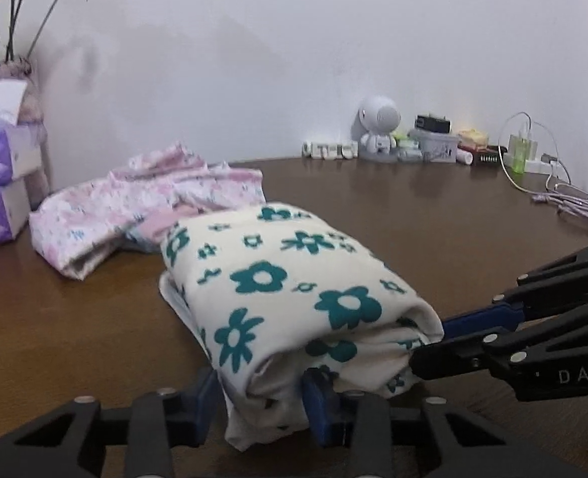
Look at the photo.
Using depth, how far is the counter at (9, 357) from pixel (308, 333) (cm)? A rough figure will do.
22
Using depth, how far is pixel (320, 127) from pixel (345, 25) (cm)? A rough figure will do.
23
Using depth, how far is pixel (22, 343) from pixel (19, 124) (cm)? A rough figure will do.
33
Using depth, how far is pixel (155, 467) from pixel (225, 188) (cm)? A rough figure will do.
38
How far does the counter at (9, 357) lie from the point of view of this shot (cm)? A rough figure will do.
20
how far away is pixel (345, 25) from the camera in this shot
Measure in cm. A rough figure will do.
67
Compute the depth difference, pixel (19, 124) minus pixel (22, 343). Measure in cm. A rough figure will do.
16
Next: depth of pixel (308, 333) minus depth of pixel (155, 467). Measure in cm. A rough figure will do.
9
